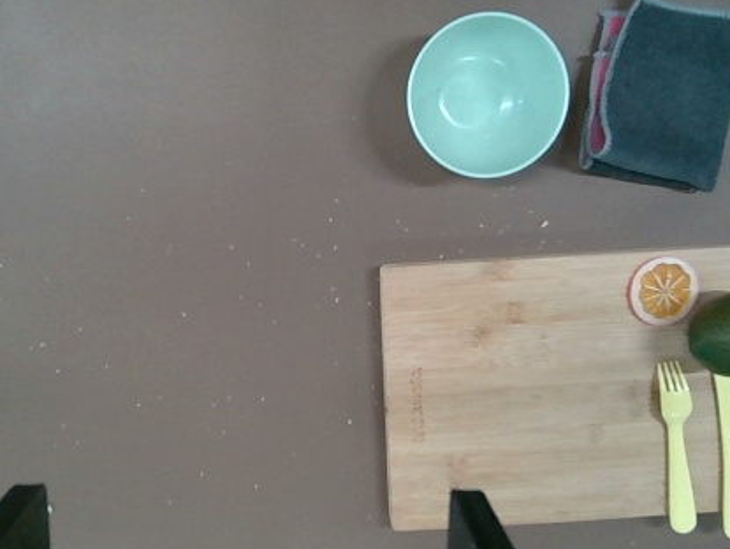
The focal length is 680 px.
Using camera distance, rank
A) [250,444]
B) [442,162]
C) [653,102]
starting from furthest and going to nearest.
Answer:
[250,444], [653,102], [442,162]

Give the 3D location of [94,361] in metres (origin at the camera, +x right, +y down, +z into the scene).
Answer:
(-0.236, 0.076, 0.575)

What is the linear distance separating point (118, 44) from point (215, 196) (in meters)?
0.14

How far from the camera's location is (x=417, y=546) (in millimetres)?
630

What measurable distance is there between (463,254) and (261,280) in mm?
172

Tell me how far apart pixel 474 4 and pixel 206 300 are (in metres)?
0.33

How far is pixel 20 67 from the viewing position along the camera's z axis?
52.5 cm

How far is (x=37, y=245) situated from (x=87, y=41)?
17.5 centimetres

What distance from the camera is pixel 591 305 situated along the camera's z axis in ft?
1.93

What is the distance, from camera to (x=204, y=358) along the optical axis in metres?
0.58

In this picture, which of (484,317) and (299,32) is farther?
(484,317)

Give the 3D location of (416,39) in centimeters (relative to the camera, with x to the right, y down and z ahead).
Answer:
(4.0, -18.9, 55.0)

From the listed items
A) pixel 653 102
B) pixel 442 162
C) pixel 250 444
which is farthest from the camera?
pixel 250 444

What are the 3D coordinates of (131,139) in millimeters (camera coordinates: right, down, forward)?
(-193, -111, 544)

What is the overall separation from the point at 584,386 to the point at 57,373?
0.46 meters

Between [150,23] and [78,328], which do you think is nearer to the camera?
[150,23]

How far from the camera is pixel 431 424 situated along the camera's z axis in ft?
1.95

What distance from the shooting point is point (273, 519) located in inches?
24.20

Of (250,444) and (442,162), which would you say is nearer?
(442,162)

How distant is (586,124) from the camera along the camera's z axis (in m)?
0.56

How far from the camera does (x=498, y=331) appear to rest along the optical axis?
585 millimetres

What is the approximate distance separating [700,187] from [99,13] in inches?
19.83

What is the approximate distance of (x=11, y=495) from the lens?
0.14 meters
